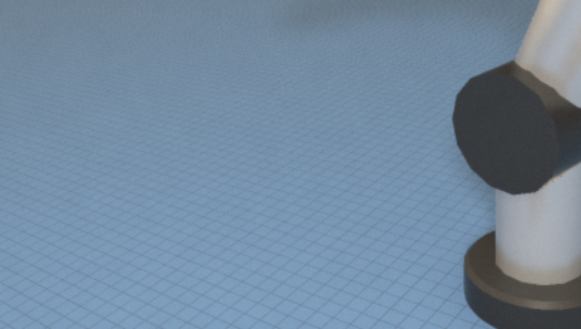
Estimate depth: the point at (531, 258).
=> The point at (531, 258) sits about 21.4 inches away.
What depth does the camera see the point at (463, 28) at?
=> About 50.7 inches.
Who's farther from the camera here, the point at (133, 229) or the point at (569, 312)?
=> The point at (133, 229), I'd say.
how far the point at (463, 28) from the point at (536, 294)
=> ~32.6 inches
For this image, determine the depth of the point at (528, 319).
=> Somewhere near 21.2 inches.
